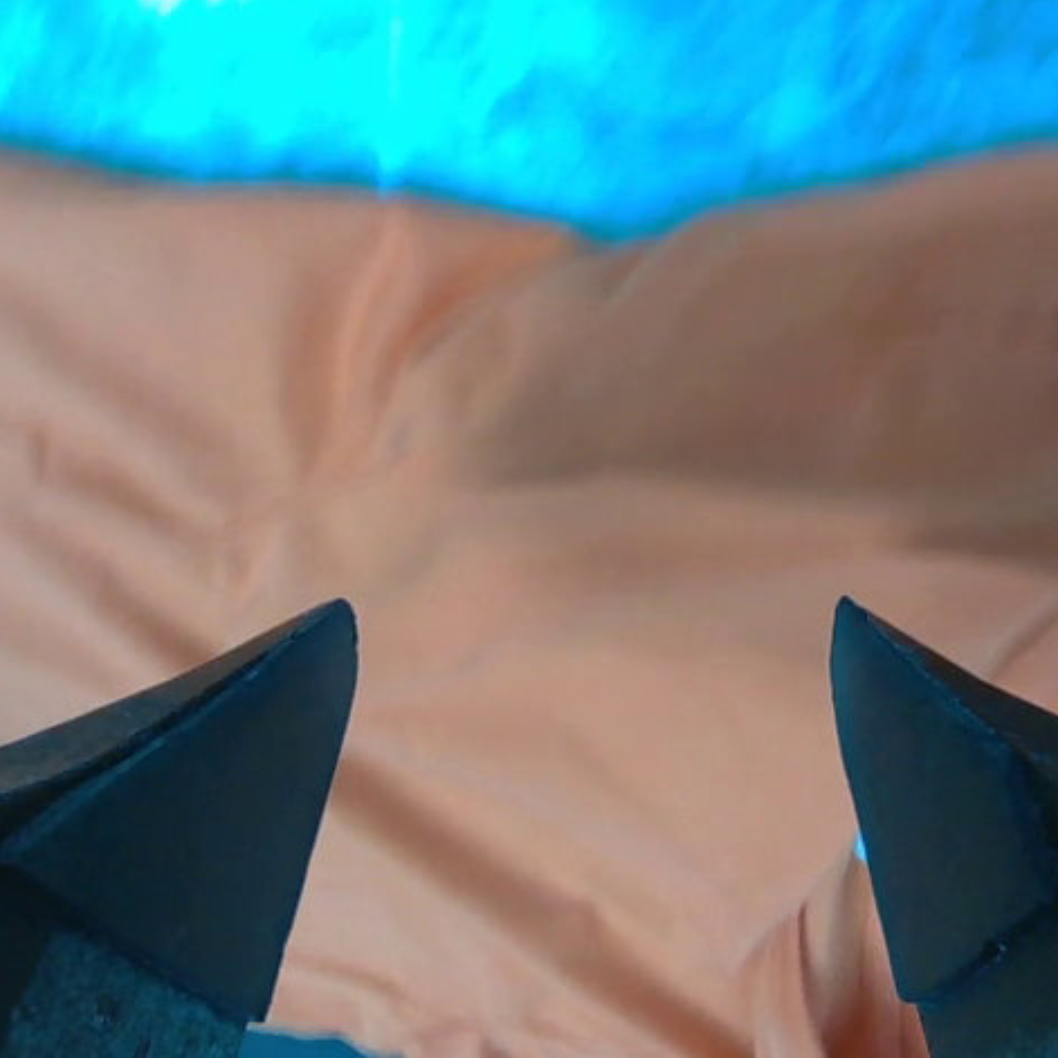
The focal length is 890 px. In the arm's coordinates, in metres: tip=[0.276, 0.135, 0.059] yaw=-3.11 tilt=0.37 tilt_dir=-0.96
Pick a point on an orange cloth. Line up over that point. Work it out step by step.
Orange cloth: pixel (998, 400)
Where the gripper would land: (643, 483)
Error right in the picture ≈ 0.067 m
Error up in the picture ≈ 0.025 m
Picture right, in the arm's axes = (cos(yaw), sin(yaw)) = (cos(-3.11), sin(-3.11)) = (-1.000, -0.032)
Picture up, in the arm's axes = (-sin(yaw), cos(yaw)) = (0.032, -1.000)
Move = error right · picture right + error up · picture up = 0.067 · (-1.000, -0.032) + 0.025 · (0.032, -1.000) = (-0.066, -0.027) m
Goal = tip + move = (0.276, 0.135) + (-0.066, -0.027) = (0.210, 0.108) m
Distance to move = √((-0.066)² + (-0.027)²) = 0.071 m
Lined up already (within 0.02 m)? 0.071 ≥ 0.02, so no
